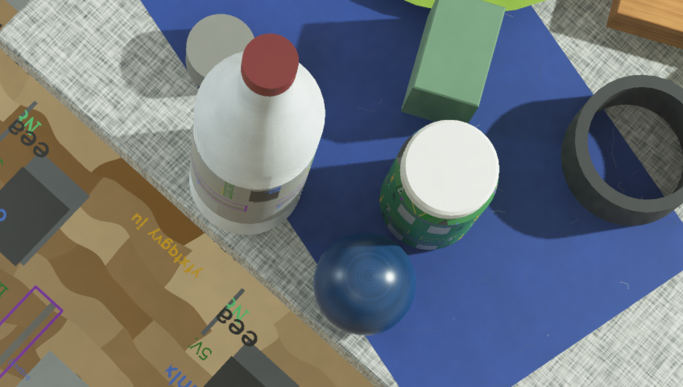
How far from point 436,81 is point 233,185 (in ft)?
0.588

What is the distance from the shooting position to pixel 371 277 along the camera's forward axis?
4.285 ft

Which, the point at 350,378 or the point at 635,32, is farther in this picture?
the point at 350,378

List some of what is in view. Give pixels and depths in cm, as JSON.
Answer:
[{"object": "bottle", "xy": [254, 136], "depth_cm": 115.9}]

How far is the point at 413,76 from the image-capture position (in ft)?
4.463

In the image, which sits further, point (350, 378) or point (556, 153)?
point (350, 378)

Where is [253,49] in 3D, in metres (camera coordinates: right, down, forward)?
(-0.046, -0.076, 1.087)

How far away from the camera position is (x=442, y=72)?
1.337 meters

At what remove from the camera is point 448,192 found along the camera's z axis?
1.272 metres

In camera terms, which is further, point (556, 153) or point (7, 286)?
point (7, 286)

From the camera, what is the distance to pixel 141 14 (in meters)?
1.396

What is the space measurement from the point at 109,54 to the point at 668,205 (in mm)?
385

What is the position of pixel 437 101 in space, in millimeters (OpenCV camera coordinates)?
(63, -60, 1350)

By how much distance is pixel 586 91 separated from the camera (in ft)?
4.636

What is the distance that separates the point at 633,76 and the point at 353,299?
0.797ft

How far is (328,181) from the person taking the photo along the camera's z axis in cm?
138.5

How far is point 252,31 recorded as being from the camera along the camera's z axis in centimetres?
140.1

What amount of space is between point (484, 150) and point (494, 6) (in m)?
0.119
